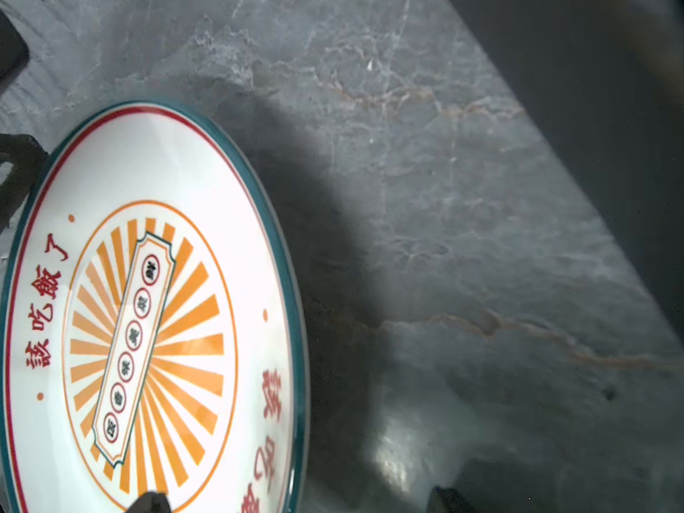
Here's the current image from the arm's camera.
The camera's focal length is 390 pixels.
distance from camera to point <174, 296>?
roughly 14.4cm
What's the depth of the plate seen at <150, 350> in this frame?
roughly 14.9cm
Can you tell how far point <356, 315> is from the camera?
roughly 11.7cm
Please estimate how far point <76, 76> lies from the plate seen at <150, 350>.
roughly 16.5cm
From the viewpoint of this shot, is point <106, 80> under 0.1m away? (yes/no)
no
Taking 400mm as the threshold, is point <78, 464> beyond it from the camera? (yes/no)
no
